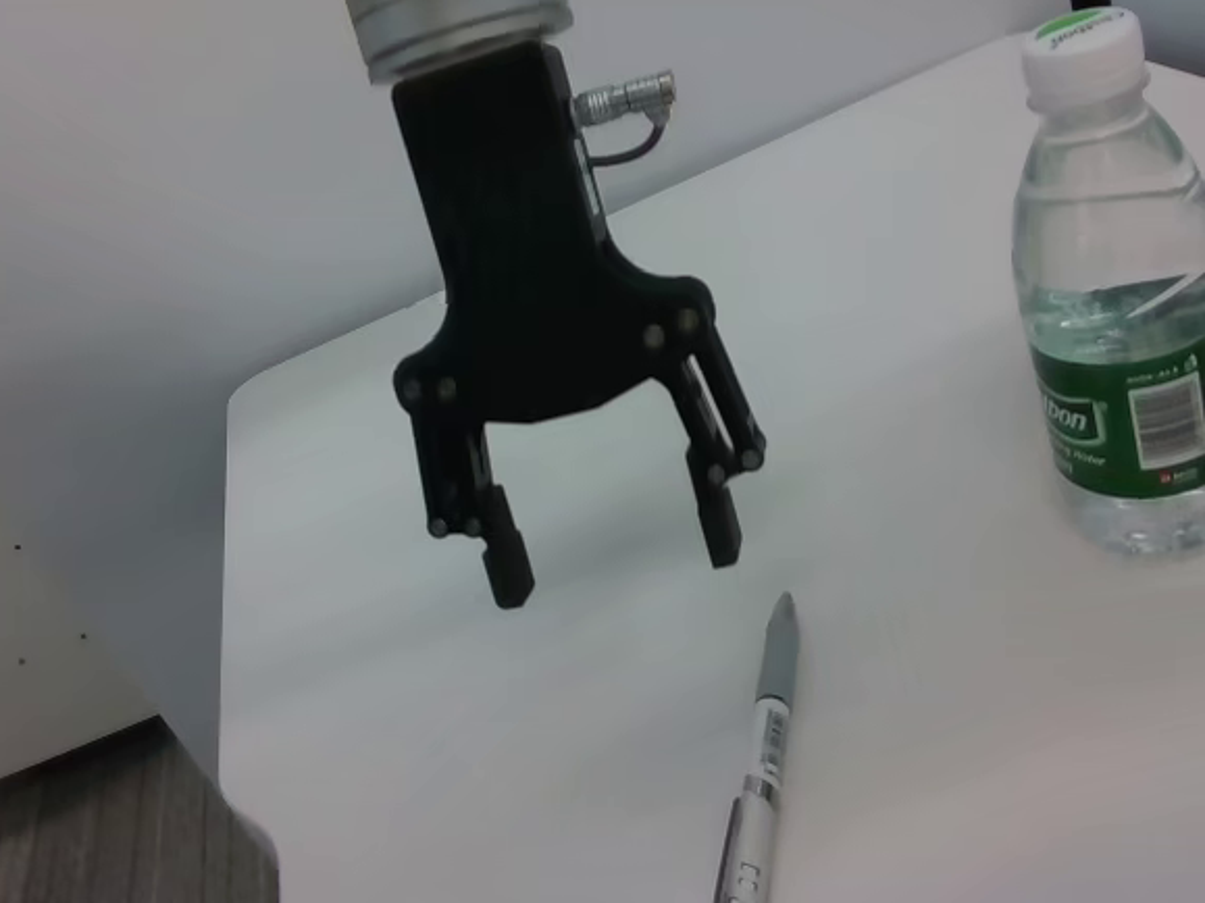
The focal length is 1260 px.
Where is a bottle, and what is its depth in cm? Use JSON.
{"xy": [1116, 290], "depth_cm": 37.3}
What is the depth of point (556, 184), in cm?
36.1
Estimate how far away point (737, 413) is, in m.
0.396
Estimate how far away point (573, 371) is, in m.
0.380
